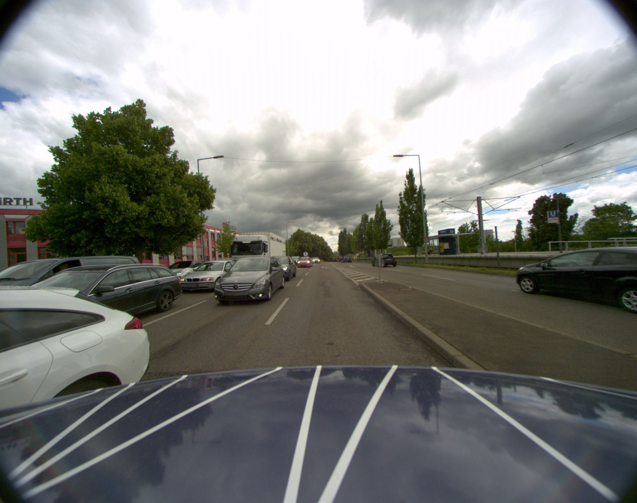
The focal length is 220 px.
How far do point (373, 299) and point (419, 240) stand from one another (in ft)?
63.0

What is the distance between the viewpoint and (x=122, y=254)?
1466 cm

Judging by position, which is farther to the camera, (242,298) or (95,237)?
(95,237)

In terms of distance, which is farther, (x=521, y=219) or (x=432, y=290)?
(x=521, y=219)

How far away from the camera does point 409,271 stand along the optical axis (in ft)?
59.0

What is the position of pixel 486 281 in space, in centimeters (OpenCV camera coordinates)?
(841, 136, 1128)

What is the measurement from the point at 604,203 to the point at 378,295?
81.8 metres

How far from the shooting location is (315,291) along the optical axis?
33.0 ft

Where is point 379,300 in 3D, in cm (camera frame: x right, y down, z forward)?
(190, 146, 709)

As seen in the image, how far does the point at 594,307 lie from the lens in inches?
236

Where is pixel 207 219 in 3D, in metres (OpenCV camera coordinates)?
(-9.72, -2.99, 19.39)

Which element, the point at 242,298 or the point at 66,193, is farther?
the point at 66,193

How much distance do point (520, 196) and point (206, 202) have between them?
3188 centimetres

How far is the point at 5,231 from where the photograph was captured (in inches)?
911

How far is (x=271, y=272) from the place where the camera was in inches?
324

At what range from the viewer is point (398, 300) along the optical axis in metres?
7.00

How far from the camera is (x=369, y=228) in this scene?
40.7m

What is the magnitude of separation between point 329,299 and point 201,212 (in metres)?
13.9

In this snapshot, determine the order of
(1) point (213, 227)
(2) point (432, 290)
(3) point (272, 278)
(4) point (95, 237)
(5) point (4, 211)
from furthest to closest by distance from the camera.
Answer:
(1) point (213, 227) → (5) point (4, 211) → (4) point (95, 237) → (2) point (432, 290) → (3) point (272, 278)

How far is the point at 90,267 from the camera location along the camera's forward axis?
312 inches

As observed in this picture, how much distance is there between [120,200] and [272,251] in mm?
10636

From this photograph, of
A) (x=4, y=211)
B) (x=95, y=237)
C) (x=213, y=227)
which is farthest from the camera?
(x=213, y=227)

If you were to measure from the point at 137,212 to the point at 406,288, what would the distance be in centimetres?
1319
